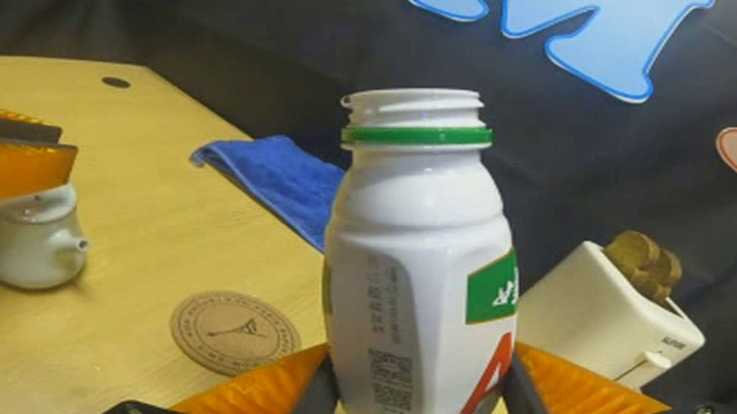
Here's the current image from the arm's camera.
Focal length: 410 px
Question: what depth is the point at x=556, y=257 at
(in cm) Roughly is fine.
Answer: roughly 48 cm

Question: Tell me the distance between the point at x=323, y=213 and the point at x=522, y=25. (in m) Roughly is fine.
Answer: roughly 0.36 m

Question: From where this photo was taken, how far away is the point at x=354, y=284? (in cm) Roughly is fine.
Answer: roughly 10 cm

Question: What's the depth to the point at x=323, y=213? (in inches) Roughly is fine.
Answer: roughly 16 in

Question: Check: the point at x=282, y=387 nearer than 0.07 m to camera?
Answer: no

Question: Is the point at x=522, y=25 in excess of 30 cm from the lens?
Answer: yes

